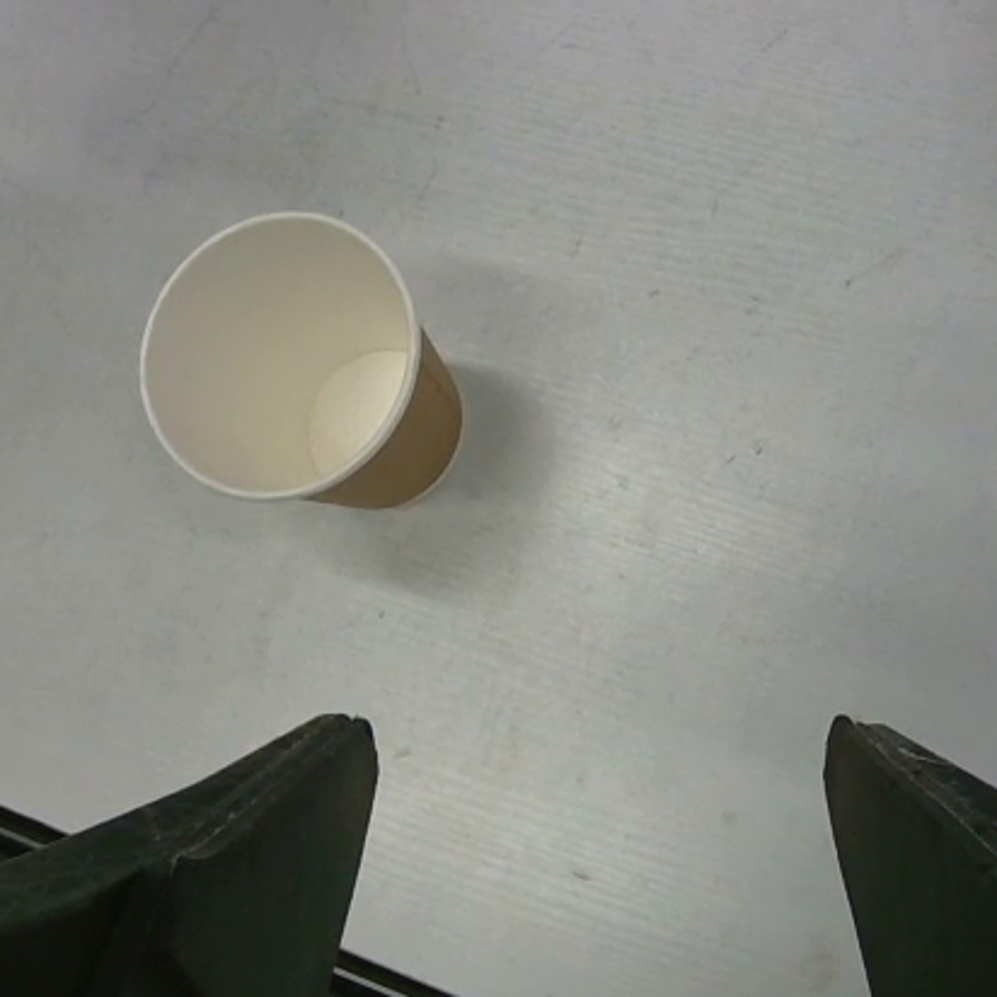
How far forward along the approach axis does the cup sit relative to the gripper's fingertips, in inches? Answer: roughly 8.0 inches
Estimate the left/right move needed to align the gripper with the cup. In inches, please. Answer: left by 4.4 inches
